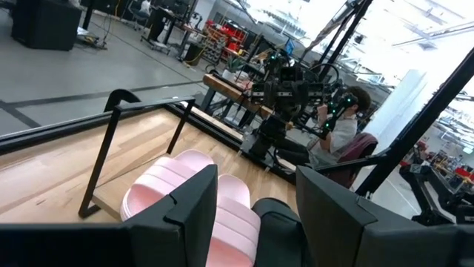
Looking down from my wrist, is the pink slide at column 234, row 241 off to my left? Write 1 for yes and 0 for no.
1
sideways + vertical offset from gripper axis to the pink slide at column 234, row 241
Left: 1.6 centimetres, down: 16.8 centimetres.
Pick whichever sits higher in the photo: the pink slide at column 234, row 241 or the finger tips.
The finger tips.
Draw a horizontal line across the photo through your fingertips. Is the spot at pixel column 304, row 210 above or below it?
Below.
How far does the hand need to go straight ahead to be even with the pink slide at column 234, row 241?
Roughly 13.7 centimetres.
